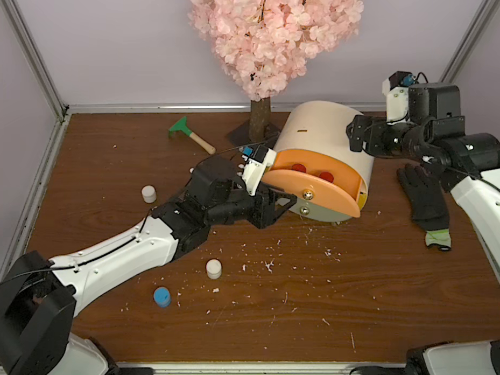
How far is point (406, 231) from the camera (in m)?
0.96
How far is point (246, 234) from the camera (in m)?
0.96
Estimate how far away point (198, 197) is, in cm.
62.0
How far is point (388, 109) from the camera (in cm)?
67.4
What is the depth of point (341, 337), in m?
0.81
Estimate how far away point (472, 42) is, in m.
1.04
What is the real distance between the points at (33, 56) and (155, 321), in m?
0.77
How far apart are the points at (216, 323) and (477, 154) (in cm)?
60.0
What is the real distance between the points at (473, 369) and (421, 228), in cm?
45.4
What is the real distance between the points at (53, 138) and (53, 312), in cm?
90.8
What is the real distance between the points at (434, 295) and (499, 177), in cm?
50.6
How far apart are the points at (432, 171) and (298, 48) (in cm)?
31.7
